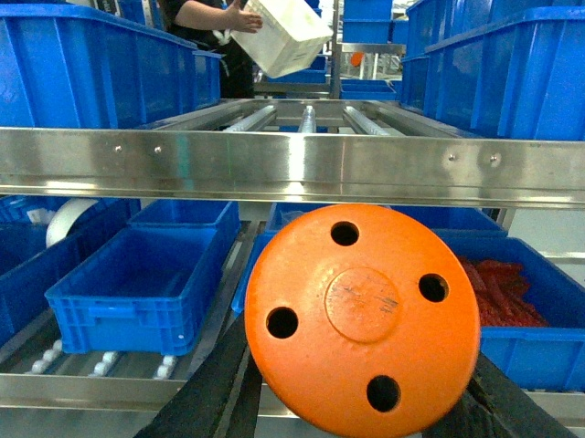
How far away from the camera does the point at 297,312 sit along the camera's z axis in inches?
2.67

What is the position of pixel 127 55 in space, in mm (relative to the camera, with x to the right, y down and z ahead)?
(-270, -272, 577)

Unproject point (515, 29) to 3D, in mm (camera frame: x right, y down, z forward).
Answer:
(283, -258, 475)

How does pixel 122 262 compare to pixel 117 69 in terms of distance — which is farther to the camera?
pixel 122 262

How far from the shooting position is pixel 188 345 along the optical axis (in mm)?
879

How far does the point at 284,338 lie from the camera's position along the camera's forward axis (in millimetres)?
68

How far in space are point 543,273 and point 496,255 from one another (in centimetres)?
16.3

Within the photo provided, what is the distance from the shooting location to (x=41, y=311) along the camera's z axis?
1.025 metres

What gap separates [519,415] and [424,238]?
1.36 inches

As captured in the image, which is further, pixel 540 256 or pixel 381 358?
pixel 540 256

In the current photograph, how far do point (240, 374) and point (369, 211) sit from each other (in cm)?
4.0

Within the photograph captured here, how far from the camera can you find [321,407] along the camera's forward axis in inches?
2.57

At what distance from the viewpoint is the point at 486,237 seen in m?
1.155

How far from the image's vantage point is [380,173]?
20.47 inches

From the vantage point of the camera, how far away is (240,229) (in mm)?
1611

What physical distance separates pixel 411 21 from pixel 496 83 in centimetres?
77.6

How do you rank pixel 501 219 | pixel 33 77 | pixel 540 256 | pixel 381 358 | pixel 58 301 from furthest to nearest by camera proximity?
pixel 501 219 > pixel 540 256 > pixel 58 301 > pixel 33 77 > pixel 381 358

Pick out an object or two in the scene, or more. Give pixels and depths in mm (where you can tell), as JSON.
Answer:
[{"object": "orange cap", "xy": [362, 319], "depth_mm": 66}, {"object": "white box", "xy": [288, 35]}]
